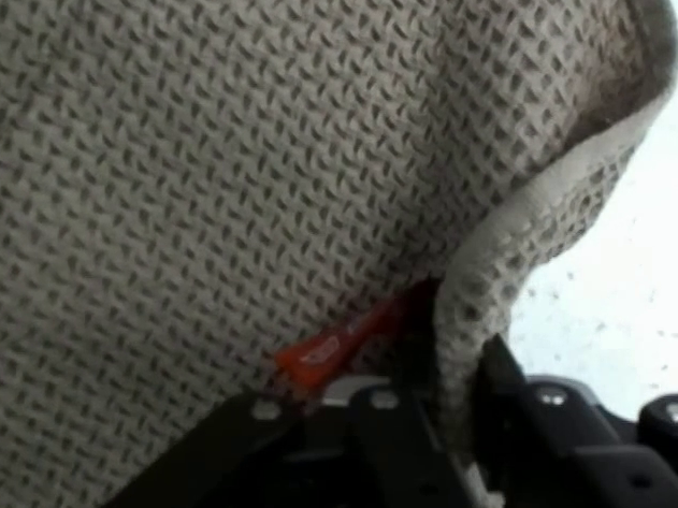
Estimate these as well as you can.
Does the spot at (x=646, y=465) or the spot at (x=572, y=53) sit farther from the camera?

the spot at (x=572, y=53)

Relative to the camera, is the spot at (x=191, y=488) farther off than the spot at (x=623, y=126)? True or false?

false

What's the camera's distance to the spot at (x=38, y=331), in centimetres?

approx. 16.0 centimeters

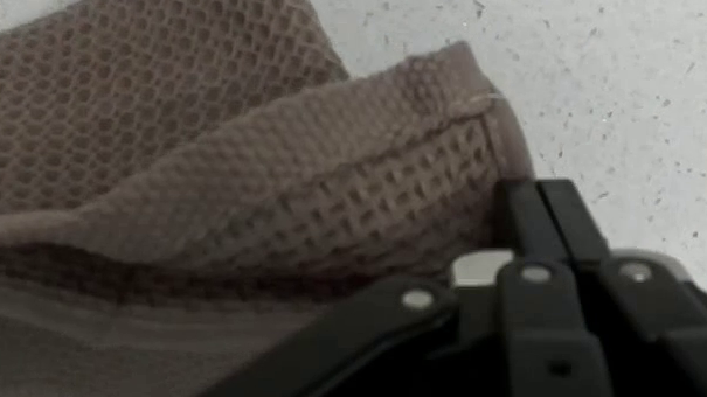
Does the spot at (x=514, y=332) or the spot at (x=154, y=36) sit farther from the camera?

the spot at (x=154, y=36)

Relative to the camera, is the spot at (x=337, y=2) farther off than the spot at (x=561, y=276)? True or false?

true

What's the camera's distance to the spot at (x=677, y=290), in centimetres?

approx. 12.1 centimeters

